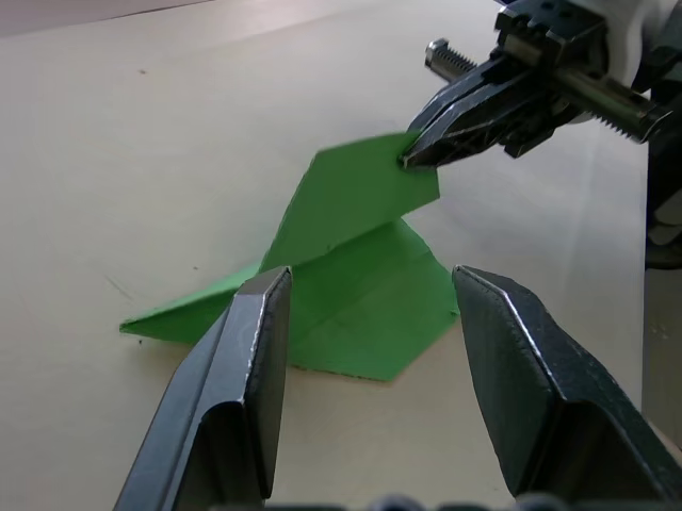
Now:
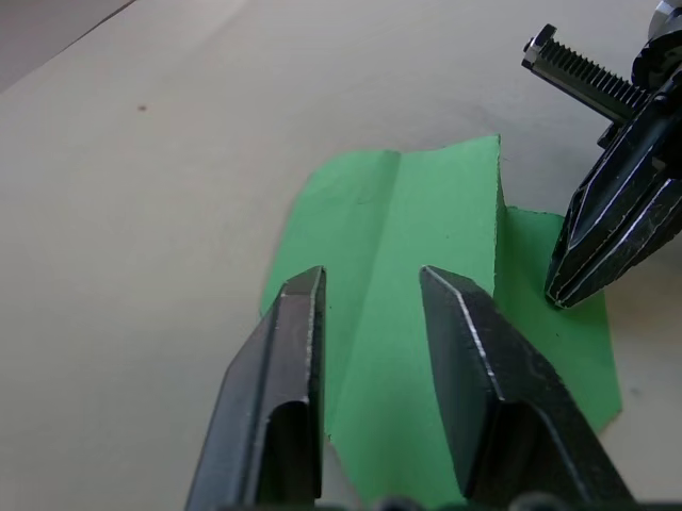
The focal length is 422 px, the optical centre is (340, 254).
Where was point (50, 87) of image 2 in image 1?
[92, 40]
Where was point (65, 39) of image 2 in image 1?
[115, 15]
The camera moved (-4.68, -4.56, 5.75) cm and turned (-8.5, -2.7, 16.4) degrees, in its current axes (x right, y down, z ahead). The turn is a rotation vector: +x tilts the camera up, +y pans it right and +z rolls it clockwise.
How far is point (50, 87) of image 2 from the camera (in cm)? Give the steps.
In image 1: (92, 40)
Lens distortion: small
Without the rotation = (92, 40) rotated by (8.5, 2.7, -16.4) degrees = (39, 47)
Shift in y = 47 − 87 = -40 px
Pixels from centre = 47 − 254 = -207 px
Depth = (focal length × move down − pixels from centre × move ahead) / shift = (422 × (-4.56) − (-207) × 5.75) / (-40) = (-1924.32 − (-1190.25)) / (-40) = -734.07 / (-40) = 18.4 cm
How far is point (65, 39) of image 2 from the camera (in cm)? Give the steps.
In image 1: (115, 15)
Lens distortion: small
Without the rotation = (115, 15) rotated by (8.5, 2.7, -16.4) degrees = (51, 12)
Shift in y = 12 − 39 = -27 px
Pixels from centre = 12 − 254 = -242 px
Depth = (focal length × move down − pixels from centre × move ahead) / shift = (422 × (-4.56) − (-242) × 5.75) / (-27) = (-1924.32 − (-1391.5)) / (-27) = -532.82 / (-27) = 19.7 cm
